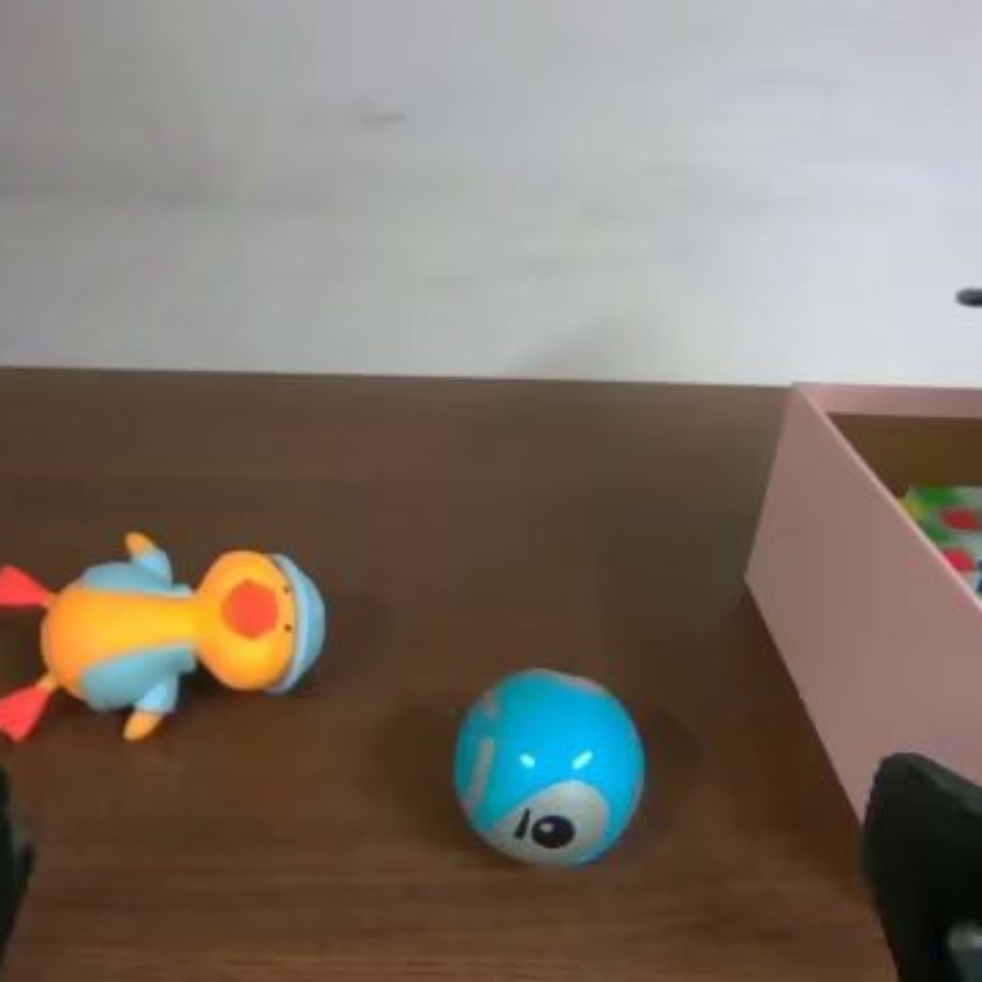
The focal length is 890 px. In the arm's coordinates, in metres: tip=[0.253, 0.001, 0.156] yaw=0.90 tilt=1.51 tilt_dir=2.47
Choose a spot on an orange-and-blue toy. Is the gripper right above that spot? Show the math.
Orange-and-blue toy: at (132, 626)
Spot straight below the gripper: below the picture
Gap right in the picture ≈ -0.109 m
Gap up in the picture ≈ 0.180 m
Picture right, in the arm's axes = (cos(yaw), sin(yaw)) = (cos(0.90), sin(0.90)) = (0.622, 0.783)
Picture up, in the arm's axes = (-sin(yaw), cos(yaw)) = (-0.783, 0.622)
Move = gap right × picture right + gap up × picture up = -0.109 × (0.622, 0.783) + 0.180 × (-0.783, 0.622) = (-0.209, 0.027) m
Goal = tip + move = (0.253, 0.001) + (-0.209, 0.027) = (0.044, 0.028) m
Length of the move = √((-0.209)² + 0.027²) = 0.211 m
Lined up (within 0.02 m)? 0.211 ≥ 0.02, so no
